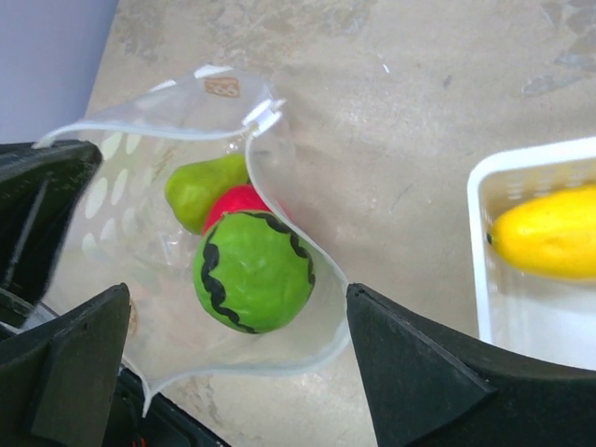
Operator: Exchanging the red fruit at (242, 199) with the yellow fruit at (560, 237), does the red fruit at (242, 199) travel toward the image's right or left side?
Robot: right
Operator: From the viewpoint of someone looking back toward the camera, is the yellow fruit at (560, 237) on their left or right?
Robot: left
